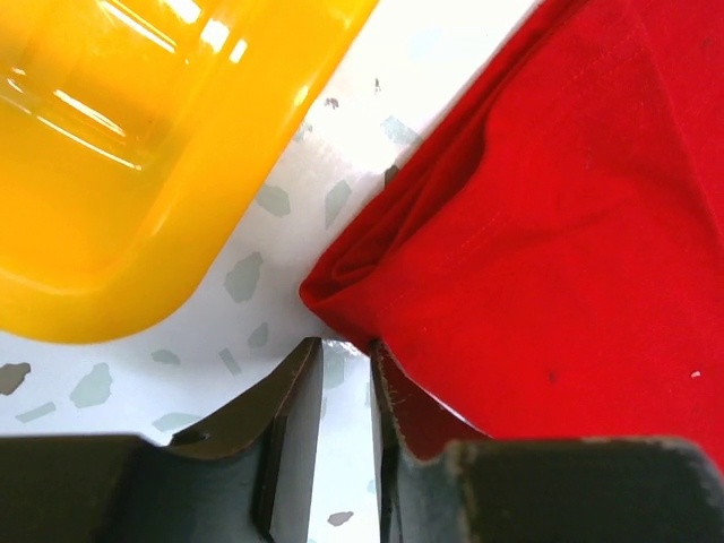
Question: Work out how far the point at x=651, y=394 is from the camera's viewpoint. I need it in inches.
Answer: 8.4 inches

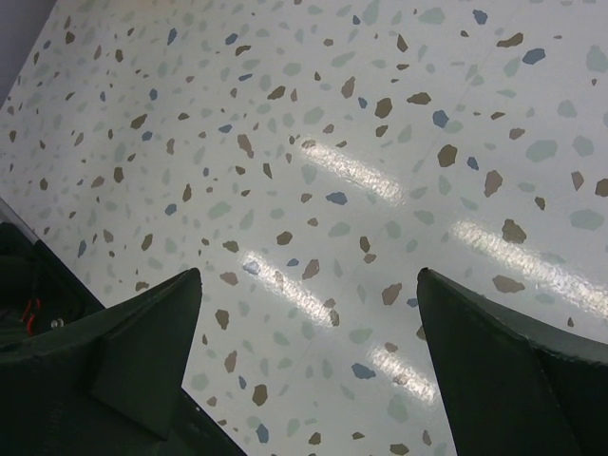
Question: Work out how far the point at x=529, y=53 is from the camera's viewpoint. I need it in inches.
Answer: 11.3 inches

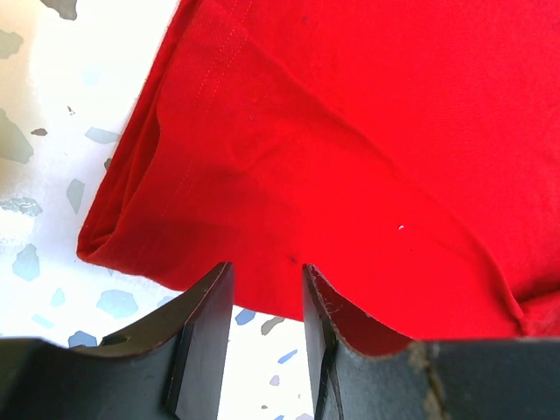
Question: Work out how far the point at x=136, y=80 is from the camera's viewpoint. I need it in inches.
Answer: 5.8 inches

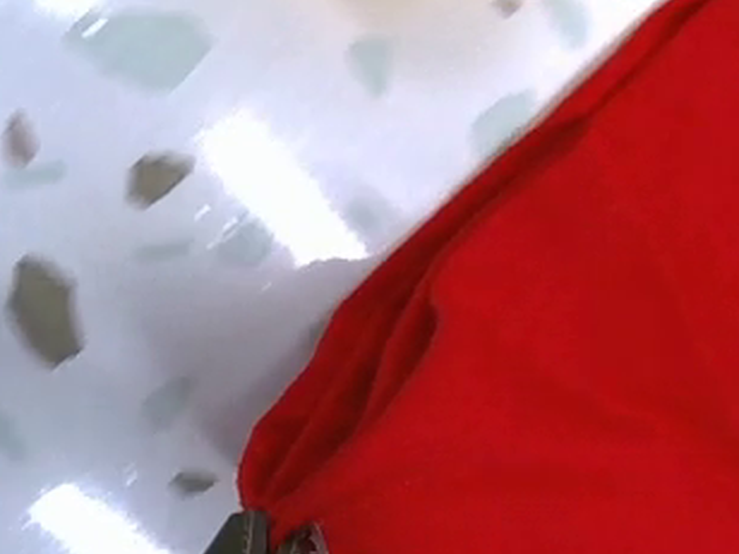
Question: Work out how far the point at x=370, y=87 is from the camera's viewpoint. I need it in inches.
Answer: 7.5 inches

